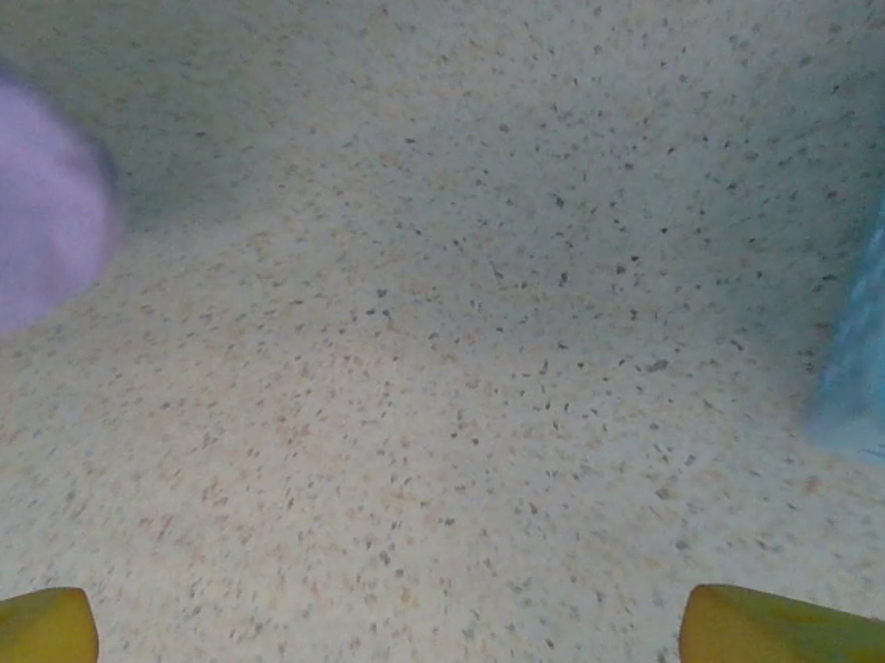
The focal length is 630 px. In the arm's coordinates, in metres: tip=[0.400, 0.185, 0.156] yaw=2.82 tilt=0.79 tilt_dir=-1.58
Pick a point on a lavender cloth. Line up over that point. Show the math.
Lavender cloth: at (40, 198)
Spot straight below the gripper: (504, 590)
Error right in the image: about -0.114 m
Error up in the image: about 0.113 m
Image right, in the arm's axes = (cos(yaw), sin(yaw)) = (cos(2.82), sin(2.82)) = (-0.949, 0.316)
Image up, in the arm's axes = (-sin(yaw), cos(yaw)) = (-0.316, -0.949)
Move = error right * image right + error up * image up = -0.114 * (-0.949, 0.316) + 0.113 * (-0.316, -0.949) = (0.072, -0.143) m
Goal = tip + move = (0.400, 0.185) + (0.072, -0.143) = (0.472, 0.042) m
Length of the move = sqrt(0.072^2 + (-0.143)^2) = 0.160 m
Already lined up (within 0.02 m)? 0.160 >= 0.02, so no
